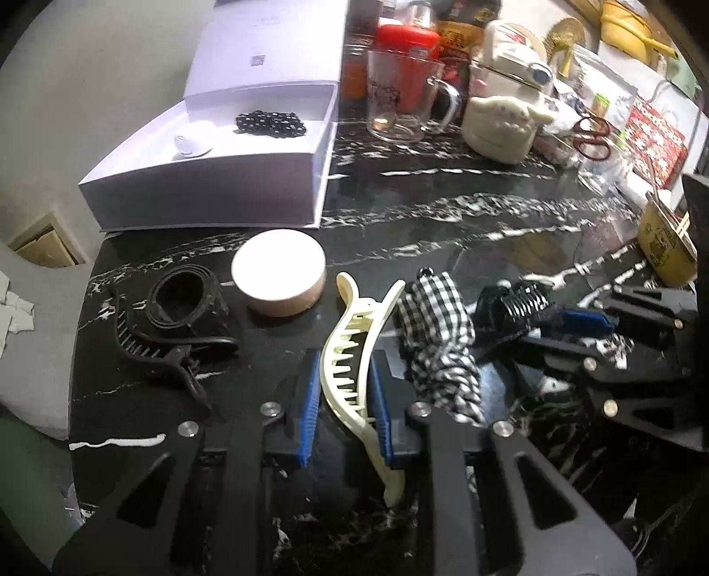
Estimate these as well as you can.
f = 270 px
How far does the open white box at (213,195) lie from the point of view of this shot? Around 0.166 m.
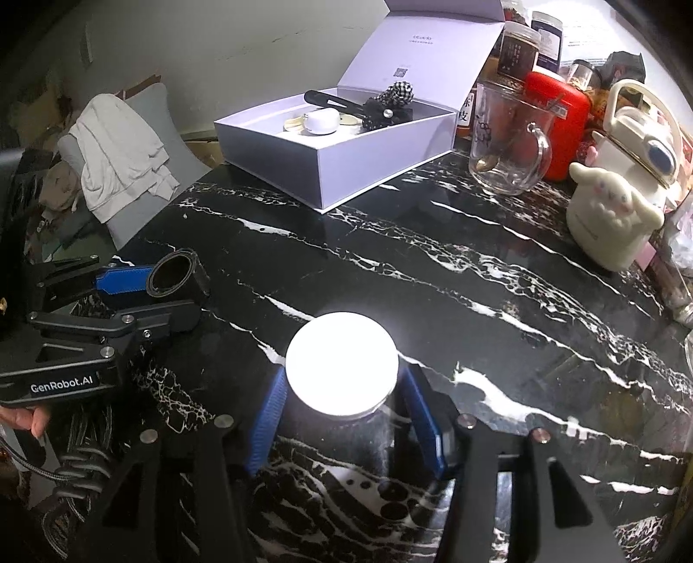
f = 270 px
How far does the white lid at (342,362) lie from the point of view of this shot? Around 0.114 m.
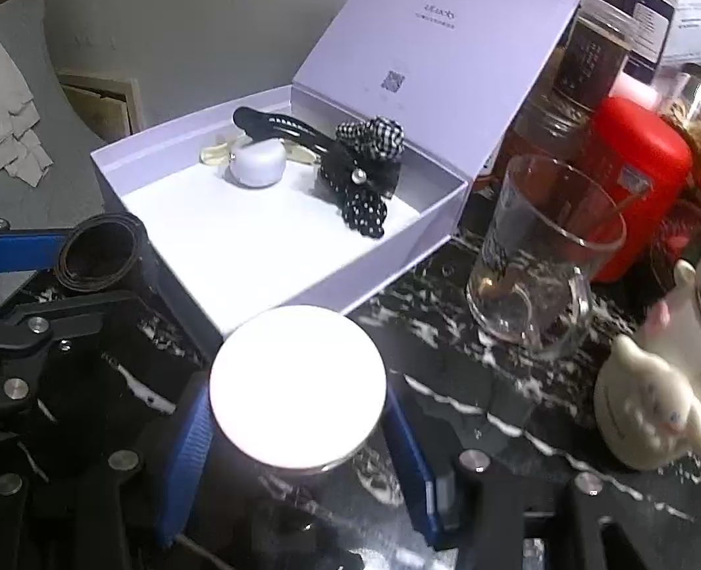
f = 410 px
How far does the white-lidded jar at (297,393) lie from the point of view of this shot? Around 0.109 m.
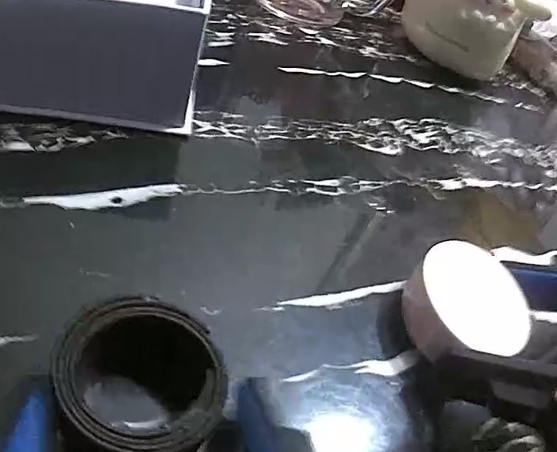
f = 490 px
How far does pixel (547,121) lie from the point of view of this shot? Around 0.401 m.
